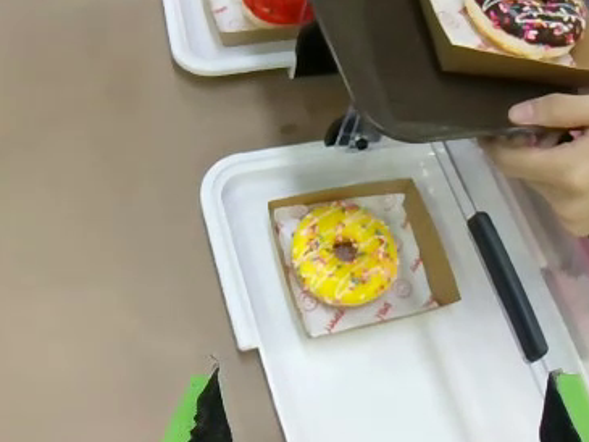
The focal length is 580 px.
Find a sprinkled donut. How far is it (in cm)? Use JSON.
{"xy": [520, 4], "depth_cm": 39.2}
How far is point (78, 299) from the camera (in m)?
0.46
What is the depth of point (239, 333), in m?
0.45
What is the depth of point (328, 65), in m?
0.62
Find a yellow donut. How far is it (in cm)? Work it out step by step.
Position in the image: (344, 249)
Endpoints: (292, 254), (397, 254)
Size in the image = 397 - 292 = 105 px
Physical size ≈ 9.2 cm
Distance = focal length * physical size / size in the image = 580 * 9.2 / 105 = 50.8 cm
